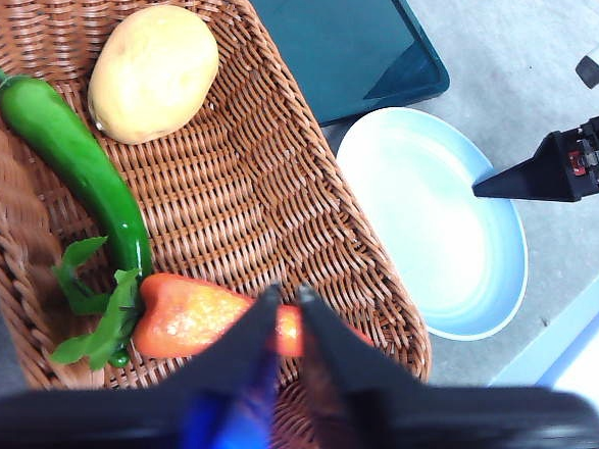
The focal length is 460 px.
Prompt: How far must I push the gripper forward so the fingertips line up with the long green pepper at <72, 147>?
Response: 4.9 inches

Prompt: How far must I push the gripper forward so the fingertips line up with the dark tray at <348, 36>?
Response: 14.5 inches

Prompt: How far must I push the gripper forward so the fingertips line up with the wicker basket at <262, 194>?
Response: 7.3 inches

Prompt: How far must I push the gripper forward so the fingertips line up with the potato at <154, 73>?
Response: 5.8 inches

Prompt: How far must I push the gripper forward so the fingertips line up with the carrot at <195, 316>?
Response: 2.7 inches

Prompt: Work out whether, in its camera frame, the gripper shifts up or down to point straight at the dark tray at <348, 36>.
Response: Up

Prompt: what's the side-to-side gap from the fingers to the potato at <154, 73>
Response: Left 2.9 inches

